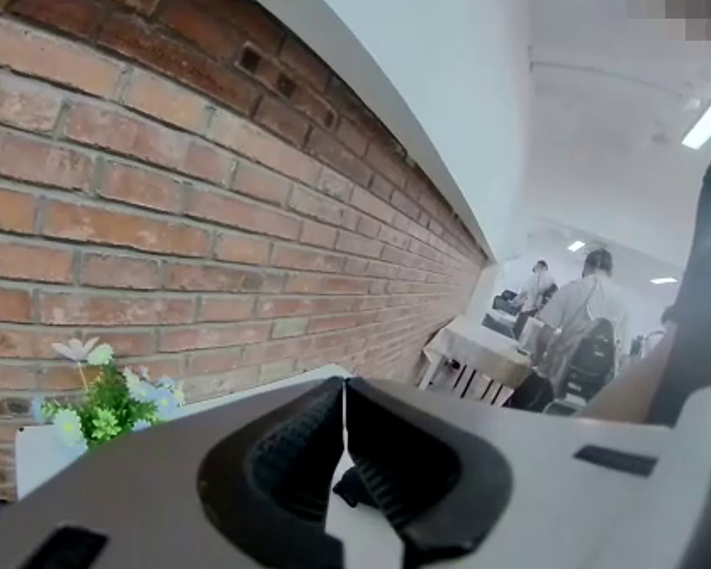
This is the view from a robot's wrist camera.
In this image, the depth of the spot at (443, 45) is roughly 41.2 centimetres.
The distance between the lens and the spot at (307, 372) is 75.1 centimetres.
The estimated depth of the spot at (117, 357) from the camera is 30.6 centimetres.
